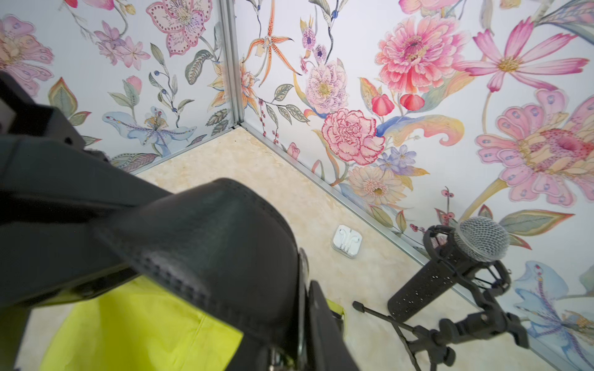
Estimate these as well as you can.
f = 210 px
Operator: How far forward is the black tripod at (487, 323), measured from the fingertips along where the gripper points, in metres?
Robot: 0.069m
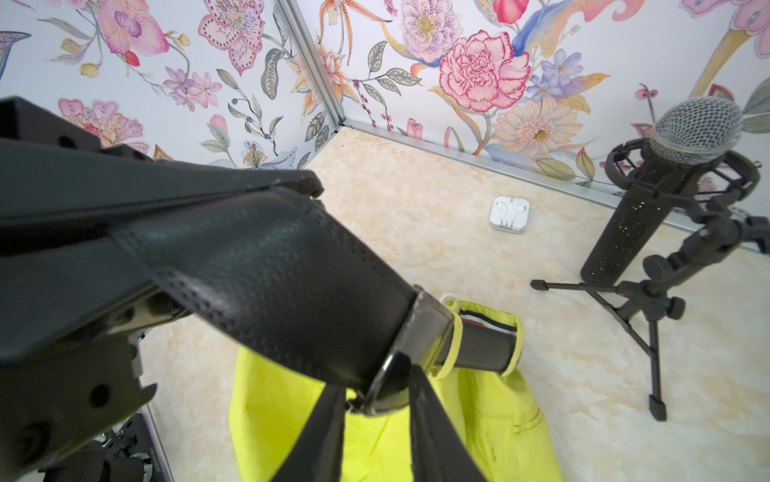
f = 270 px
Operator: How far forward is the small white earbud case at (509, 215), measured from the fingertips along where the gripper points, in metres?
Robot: 0.356m
